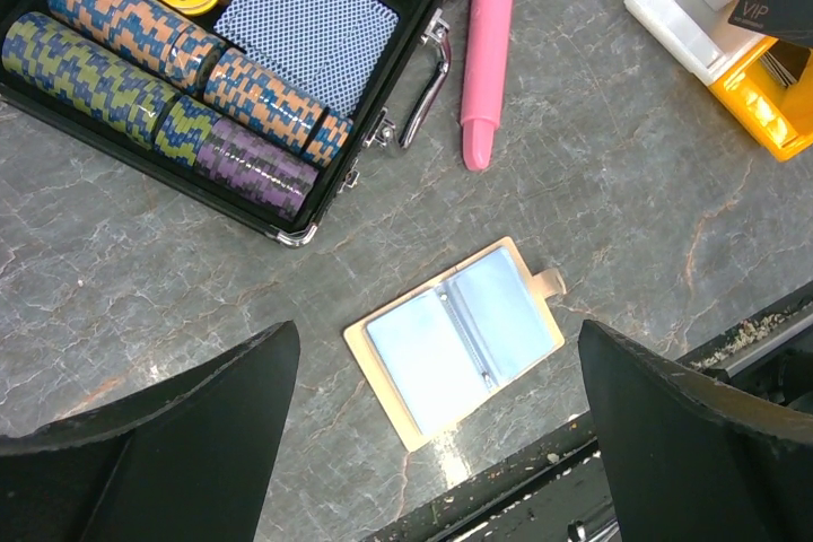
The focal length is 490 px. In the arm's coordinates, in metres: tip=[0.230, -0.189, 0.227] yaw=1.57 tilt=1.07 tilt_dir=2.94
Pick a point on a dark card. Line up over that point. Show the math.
Dark card: pixel (811, 23)
Spot straight below the gripper: (336, 343)
Gap right in the picture ≈ 0.344 m
Gap up in the picture ≈ 0.248 m
Picture right, in the arm's axes = (cos(yaw), sin(yaw)) = (cos(1.57), sin(1.57)) = (0.001, 1.000)
Picture up, in the arm's axes = (-sin(yaw), cos(yaw)) = (-1.000, 0.001)
Move = gap right × picture right + gap up × picture up = 0.344 × (0.001, 1.000) + 0.248 × (-1.000, 0.001) = (-0.248, 0.344) m
New position = tip + move = (0.230, -0.189) + (-0.248, 0.344) = (-0.018, 0.155) m
Distance to move = √((-0.248)² + 0.344²) = 0.424 m
Lined up already (within 0.02 m)? 0.424 ≥ 0.02, so no
